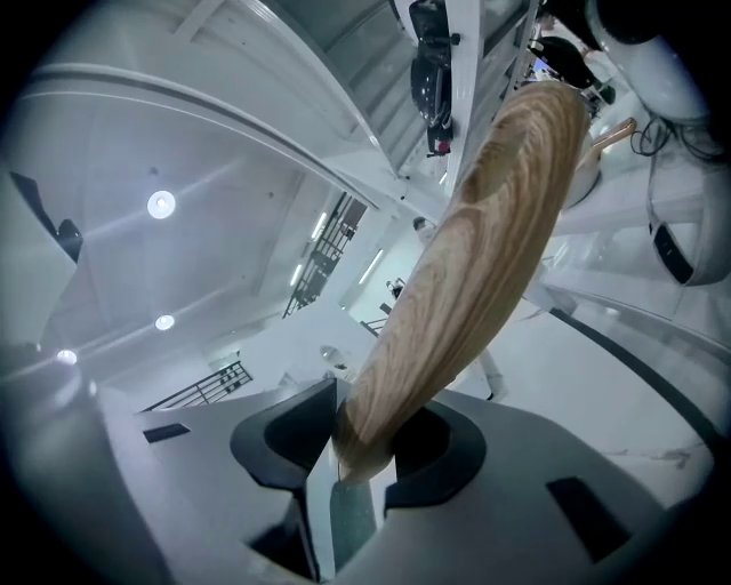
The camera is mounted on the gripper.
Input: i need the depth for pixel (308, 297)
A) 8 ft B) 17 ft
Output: B
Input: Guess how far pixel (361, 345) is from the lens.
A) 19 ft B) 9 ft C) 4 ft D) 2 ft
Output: B
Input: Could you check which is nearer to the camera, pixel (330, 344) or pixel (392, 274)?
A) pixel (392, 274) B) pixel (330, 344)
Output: B
